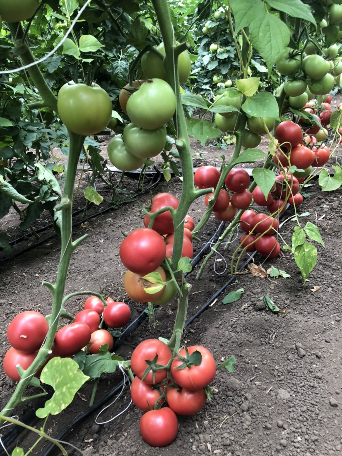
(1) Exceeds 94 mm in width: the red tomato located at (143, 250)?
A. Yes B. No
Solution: B
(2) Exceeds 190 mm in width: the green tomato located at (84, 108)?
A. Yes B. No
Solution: B
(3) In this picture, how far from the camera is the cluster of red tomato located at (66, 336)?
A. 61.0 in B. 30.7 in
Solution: B
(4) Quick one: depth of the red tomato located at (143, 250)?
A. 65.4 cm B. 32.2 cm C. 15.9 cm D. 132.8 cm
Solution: A
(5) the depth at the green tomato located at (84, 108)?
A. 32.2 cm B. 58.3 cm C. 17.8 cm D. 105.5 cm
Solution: B
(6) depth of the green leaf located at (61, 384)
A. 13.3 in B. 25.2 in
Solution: B
